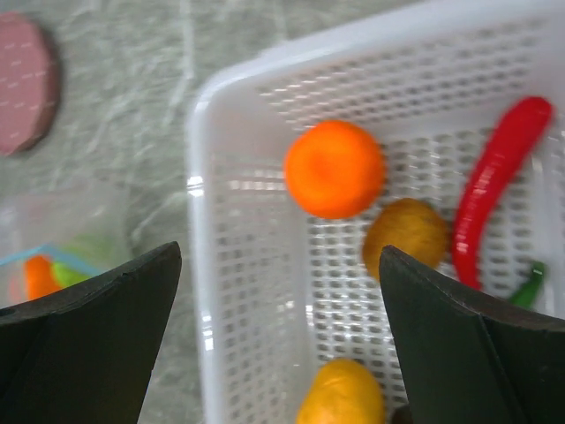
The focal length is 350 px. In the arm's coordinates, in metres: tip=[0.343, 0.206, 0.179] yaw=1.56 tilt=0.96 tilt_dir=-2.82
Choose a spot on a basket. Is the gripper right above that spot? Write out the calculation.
Basket: at (426, 74)
Going straight down, the gripper lands at: (365, 234)
Gap right in the image: about 0.054 m
Gap up in the image: about 0.104 m
Image right, in the arm's axes = (cos(yaw), sin(yaw)) = (cos(1.56), sin(1.56)) = (0.011, 1.000)
Image up, in the arm's axes = (-sin(yaw), cos(yaw)) = (-1.000, 0.011)
Move = gap right * image right + gap up * image up = 0.054 * (0.011, 1.000) + 0.104 * (-1.000, 0.011) = (-0.103, 0.055) m
Target = tip + move = (0.343, 0.206) + (-0.103, 0.055) = (0.240, 0.261) m
Distance to move = sqrt((-0.103)^2 + 0.055^2) = 0.117 m
Lined up (within 0.02 m)? 0.117 >= 0.02, so no
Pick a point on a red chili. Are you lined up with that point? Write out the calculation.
Red chili: at (523, 125)
Going straight down, the gripper lands at: (365, 234)
Gap right in the image: about 0.109 m
Gap up in the image: about 0.073 m
Image right, in the arm's axes = (cos(yaw), sin(yaw)) = (cos(1.56), sin(1.56)) = (0.011, 1.000)
Image up, in the arm's axes = (-sin(yaw), cos(yaw)) = (-1.000, 0.011)
Move = gap right * image right + gap up * image up = 0.109 * (0.011, 1.000) + 0.073 * (-1.000, 0.011) = (-0.072, 0.110) m
Target = tip + move = (0.343, 0.206) + (-0.072, 0.110) = (0.271, 0.316) m
Distance to move = sqrt((-0.072)^2 + 0.110^2) = 0.131 m
Lined up (within 0.02 m)? 0.131 >= 0.02, so no
